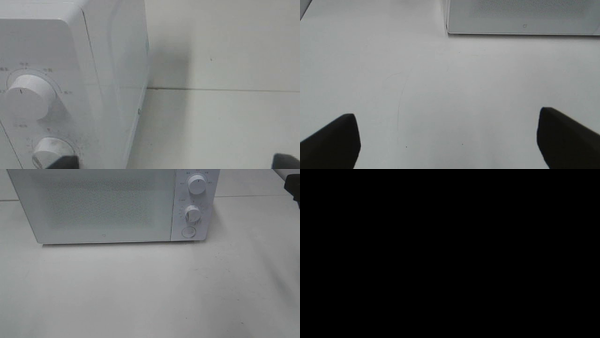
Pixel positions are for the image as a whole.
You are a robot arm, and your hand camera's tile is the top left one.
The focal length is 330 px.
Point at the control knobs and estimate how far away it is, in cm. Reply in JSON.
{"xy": [25, 91], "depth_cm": 27.5}
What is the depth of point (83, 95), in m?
0.295
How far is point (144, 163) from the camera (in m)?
0.466
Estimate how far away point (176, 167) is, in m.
0.459
